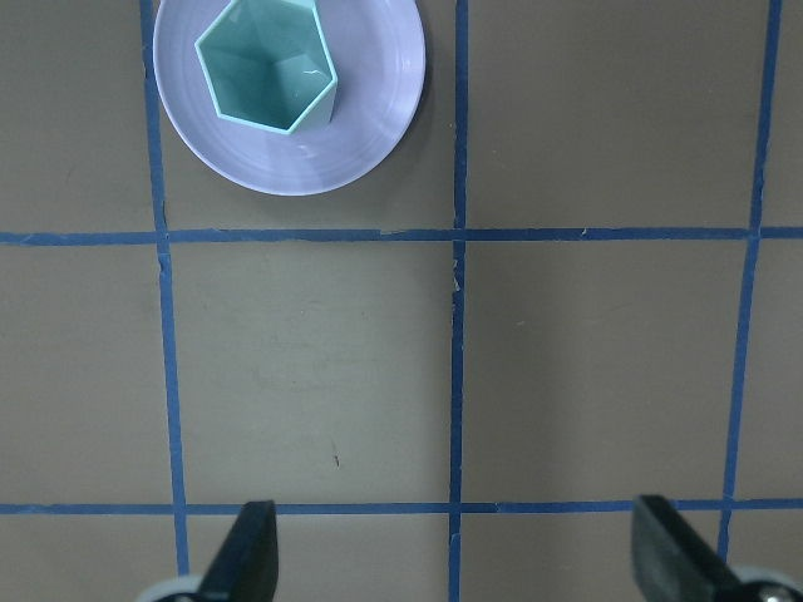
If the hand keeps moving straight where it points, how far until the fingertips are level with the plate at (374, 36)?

31.7 cm

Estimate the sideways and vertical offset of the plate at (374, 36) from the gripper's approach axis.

3.8 cm left; 22.9 cm up

